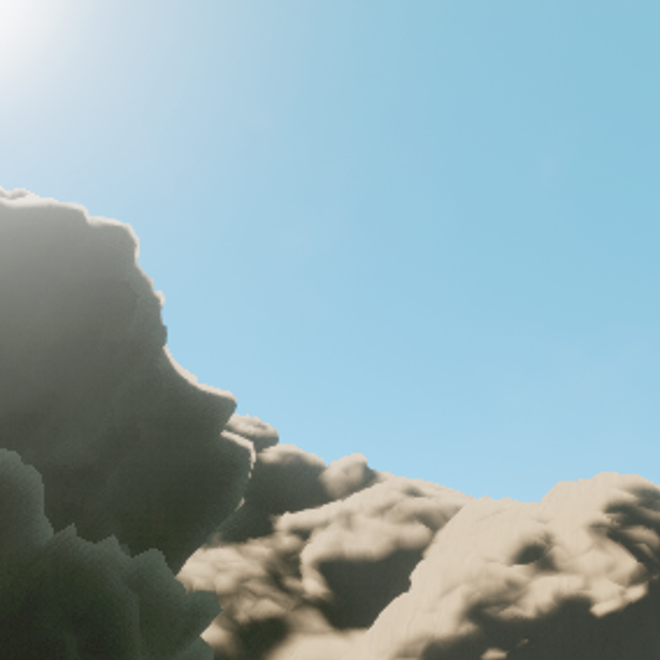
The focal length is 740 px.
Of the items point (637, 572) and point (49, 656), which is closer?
point (49, 656)

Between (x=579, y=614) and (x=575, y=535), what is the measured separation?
8.88 m

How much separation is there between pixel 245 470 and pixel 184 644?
96.4 ft

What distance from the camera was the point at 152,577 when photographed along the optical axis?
73.3 feet

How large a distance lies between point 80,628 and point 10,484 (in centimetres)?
349

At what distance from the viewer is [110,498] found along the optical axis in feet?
148

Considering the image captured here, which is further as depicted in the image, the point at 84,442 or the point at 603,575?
the point at 603,575

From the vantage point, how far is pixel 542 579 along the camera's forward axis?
258ft

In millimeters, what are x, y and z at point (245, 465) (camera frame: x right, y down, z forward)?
(-6582, 9370, 56274)

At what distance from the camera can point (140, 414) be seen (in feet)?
151

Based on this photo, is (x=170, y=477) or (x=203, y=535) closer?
(x=170, y=477)

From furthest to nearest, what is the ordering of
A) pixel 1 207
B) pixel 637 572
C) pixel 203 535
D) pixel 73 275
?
pixel 637 572 > pixel 203 535 > pixel 73 275 > pixel 1 207

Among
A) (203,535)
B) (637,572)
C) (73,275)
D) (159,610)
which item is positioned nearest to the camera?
(159,610)

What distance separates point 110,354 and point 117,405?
5.06 m

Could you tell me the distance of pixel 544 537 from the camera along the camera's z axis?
3329 inches

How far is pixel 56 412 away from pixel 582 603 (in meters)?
56.3

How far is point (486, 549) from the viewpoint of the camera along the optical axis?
8514cm

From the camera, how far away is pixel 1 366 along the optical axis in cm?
3465

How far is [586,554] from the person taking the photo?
80207 millimetres

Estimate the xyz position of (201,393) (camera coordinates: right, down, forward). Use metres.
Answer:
(-9.16, 4.04, 51.84)

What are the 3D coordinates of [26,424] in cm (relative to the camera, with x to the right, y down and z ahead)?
(-1476, 436, 3563)

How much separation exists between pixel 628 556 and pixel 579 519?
6.28m

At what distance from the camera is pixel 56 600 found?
54.4 ft
